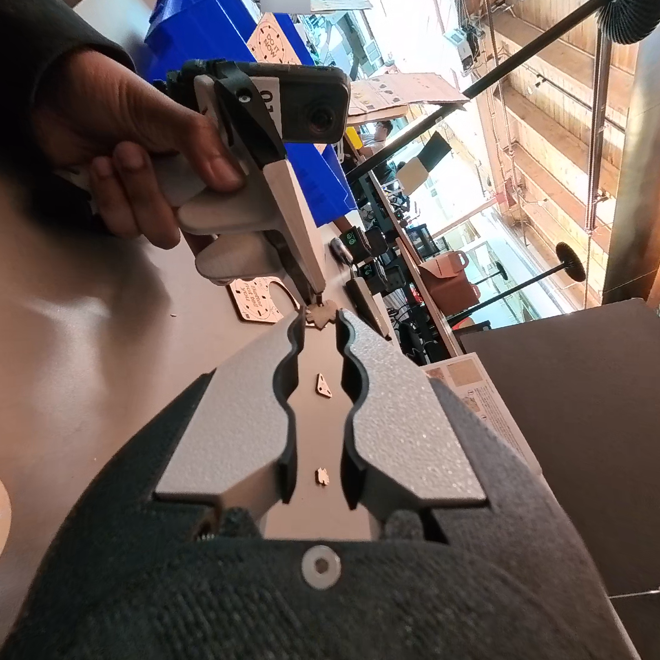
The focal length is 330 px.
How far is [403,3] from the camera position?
16.062 feet

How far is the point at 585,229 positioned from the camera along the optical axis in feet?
16.661

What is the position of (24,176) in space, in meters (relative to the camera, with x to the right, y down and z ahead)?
(-0.164, -0.082, 0.175)

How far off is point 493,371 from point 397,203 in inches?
113.12

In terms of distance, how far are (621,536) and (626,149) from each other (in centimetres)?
342.9

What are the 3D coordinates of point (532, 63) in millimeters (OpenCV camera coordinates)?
(2862, -3773, 4869)

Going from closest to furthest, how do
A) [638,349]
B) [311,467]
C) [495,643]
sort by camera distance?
[495,643], [311,467], [638,349]

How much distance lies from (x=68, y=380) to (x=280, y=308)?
0.748 feet

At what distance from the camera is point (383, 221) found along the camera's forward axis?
2.716 meters

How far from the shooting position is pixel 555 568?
0.053 m

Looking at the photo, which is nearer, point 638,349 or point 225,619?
point 225,619

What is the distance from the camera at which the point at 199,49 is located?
1.056ft

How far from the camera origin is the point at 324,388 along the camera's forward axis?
358mm

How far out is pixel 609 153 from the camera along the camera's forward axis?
4307mm

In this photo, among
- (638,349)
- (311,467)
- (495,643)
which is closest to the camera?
(495,643)

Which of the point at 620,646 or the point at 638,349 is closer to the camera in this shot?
the point at 620,646

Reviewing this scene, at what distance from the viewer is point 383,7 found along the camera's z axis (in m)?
4.913

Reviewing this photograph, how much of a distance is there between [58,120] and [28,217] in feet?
0.167

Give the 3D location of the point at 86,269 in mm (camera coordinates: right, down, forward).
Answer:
(-136, -34, 182)

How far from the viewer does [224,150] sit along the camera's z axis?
161 millimetres

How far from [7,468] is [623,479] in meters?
0.536

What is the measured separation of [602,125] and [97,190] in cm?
525.9
